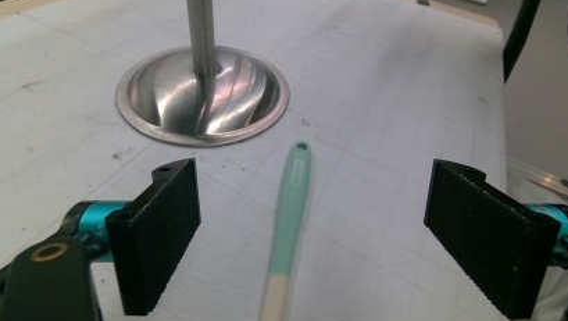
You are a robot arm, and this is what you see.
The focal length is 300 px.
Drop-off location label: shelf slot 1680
Operator: Compute the depth of the spot at (32, 220) in camera coordinates.
Robot: 171 mm.
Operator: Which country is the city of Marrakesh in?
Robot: Marrakesh is in Morocco.
Operator: Depth-wise, which is further back, the green spoon handle located at (292, 196) or the spot at (375, 84)?
Robot: The spot at (375, 84).
Operator: If I'm looking through this camera, how far away is the spot at (82, 107)?
Robot: 240 mm.
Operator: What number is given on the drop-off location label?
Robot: The drop-off location label gives shelf slot 1680.
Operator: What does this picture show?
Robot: A green-handled utensil lies between two black gripper fingers on a pale surface, with a round shiny metal base and pole behind it.
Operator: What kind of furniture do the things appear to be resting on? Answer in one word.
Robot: Table
